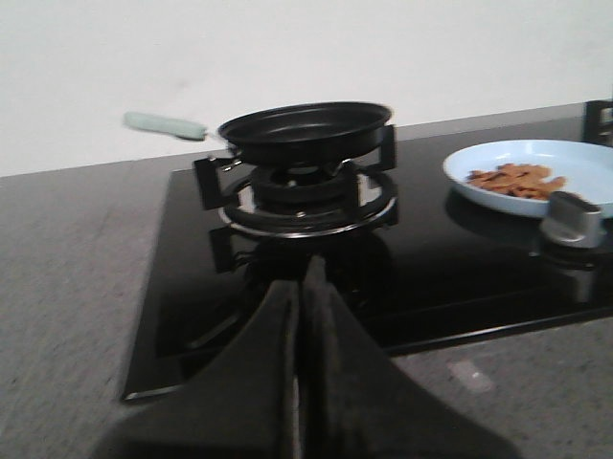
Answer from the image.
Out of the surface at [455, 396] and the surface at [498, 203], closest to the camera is the surface at [455, 396].
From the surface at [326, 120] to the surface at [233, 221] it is 16.3 centimetres.
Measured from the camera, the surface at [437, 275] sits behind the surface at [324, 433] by 26.0 centimetres.
